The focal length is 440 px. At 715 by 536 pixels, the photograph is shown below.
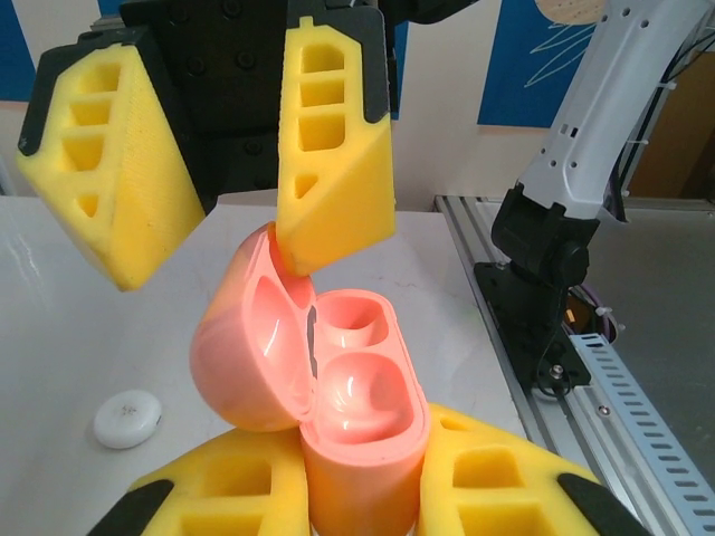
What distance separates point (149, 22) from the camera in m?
0.13

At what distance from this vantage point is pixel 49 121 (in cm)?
10.5

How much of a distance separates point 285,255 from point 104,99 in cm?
6.3

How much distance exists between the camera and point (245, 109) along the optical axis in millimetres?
149

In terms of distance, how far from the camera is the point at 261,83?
143 millimetres

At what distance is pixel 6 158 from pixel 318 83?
814mm

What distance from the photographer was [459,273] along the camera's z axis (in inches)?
22.41

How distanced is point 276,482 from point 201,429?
1.109 ft

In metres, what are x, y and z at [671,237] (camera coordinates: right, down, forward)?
(0.497, -0.045, 0.690)

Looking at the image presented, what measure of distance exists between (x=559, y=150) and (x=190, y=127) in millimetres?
333

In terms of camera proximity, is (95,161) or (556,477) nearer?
(556,477)

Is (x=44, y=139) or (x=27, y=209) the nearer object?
(x=44, y=139)

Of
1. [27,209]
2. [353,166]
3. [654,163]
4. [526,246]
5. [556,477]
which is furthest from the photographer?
[654,163]

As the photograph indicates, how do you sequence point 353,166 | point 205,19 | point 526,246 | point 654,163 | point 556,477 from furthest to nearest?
point 654,163, point 526,246, point 205,19, point 353,166, point 556,477

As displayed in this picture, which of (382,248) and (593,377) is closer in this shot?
(593,377)

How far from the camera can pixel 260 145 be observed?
0.515ft

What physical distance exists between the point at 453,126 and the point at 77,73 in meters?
0.64

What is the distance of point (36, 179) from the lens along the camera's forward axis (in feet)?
0.32

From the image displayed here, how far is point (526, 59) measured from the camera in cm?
63.8

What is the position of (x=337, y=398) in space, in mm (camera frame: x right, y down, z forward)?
(-4, 24, 79)

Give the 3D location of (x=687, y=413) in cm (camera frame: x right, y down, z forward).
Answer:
(31.1, 14.0, 41.1)

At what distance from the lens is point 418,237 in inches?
25.02

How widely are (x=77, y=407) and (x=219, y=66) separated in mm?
357
